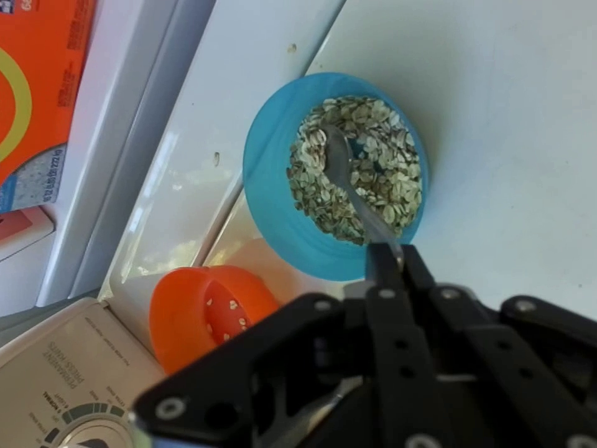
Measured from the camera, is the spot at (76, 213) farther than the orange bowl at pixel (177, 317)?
yep
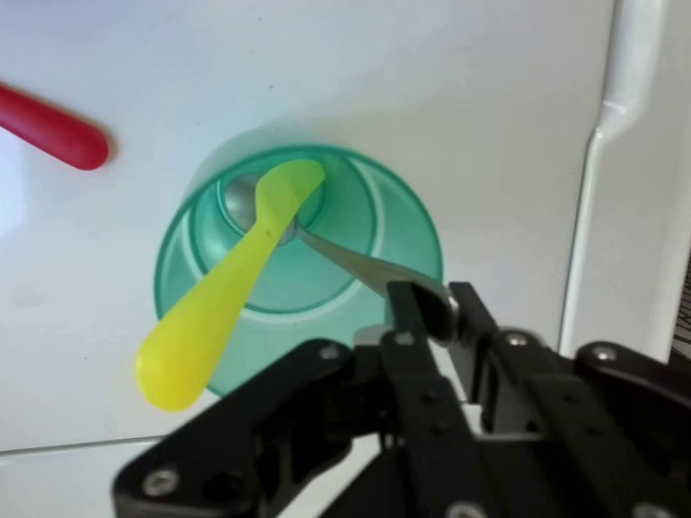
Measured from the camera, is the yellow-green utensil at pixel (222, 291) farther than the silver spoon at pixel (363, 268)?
nope
